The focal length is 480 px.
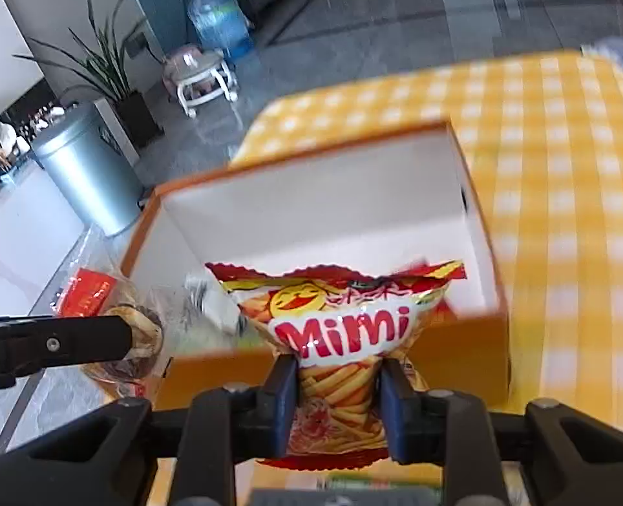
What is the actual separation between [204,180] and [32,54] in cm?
168.1

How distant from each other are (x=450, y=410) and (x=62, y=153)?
1.467 meters

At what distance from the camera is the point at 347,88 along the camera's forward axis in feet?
2.452

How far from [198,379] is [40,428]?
972 millimetres

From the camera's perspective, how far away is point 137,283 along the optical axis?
0.408 m

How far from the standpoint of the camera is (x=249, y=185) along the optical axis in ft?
1.494

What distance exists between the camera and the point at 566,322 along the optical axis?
341 millimetres

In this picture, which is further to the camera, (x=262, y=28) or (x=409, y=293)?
(x=262, y=28)

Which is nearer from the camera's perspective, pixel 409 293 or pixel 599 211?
pixel 409 293

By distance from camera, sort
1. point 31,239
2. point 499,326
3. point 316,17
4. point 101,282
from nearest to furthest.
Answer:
point 101,282 → point 499,326 → point 31,239 → point 316,17

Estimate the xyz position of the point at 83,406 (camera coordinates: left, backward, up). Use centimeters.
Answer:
(53.7, -100.4, -35.5)

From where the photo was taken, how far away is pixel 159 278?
1.457ft

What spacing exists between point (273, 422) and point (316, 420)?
0.138 ft

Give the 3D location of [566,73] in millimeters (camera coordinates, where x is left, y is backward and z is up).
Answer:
(-360, -590, 259)

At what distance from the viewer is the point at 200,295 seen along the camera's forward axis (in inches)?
15.48

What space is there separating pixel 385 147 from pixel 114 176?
1228 mm

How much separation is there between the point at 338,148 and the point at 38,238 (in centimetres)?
135.8

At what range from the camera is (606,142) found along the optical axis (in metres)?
0.470

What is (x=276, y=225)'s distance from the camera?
1.595ft

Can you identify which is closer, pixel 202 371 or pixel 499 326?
pixel 499 326

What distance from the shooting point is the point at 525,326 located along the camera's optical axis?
35.4cm

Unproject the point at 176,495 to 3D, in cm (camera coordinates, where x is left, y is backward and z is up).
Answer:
(1.9, -6.0, -3.4)

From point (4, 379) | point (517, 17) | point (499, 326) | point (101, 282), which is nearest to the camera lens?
point (4, 379)
